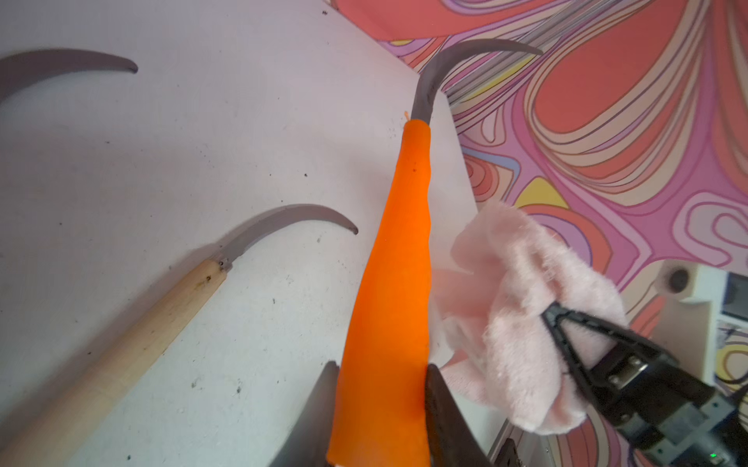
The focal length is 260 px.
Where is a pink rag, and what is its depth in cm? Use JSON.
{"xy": [507, 370], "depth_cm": 21.3}
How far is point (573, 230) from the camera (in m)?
0.578
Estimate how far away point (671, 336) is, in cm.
22.1
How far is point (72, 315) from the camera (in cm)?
14.8
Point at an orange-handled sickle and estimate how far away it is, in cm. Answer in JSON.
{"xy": [380, 436], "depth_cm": 7.1}
